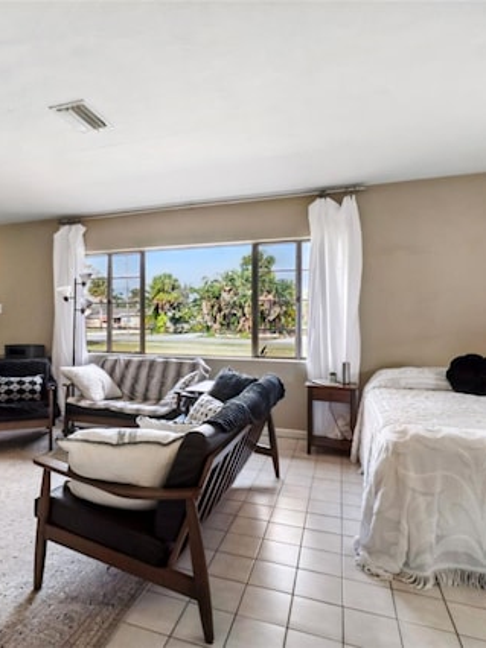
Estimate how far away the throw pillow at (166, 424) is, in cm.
194.1
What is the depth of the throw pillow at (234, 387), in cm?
299.2
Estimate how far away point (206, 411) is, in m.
2.432
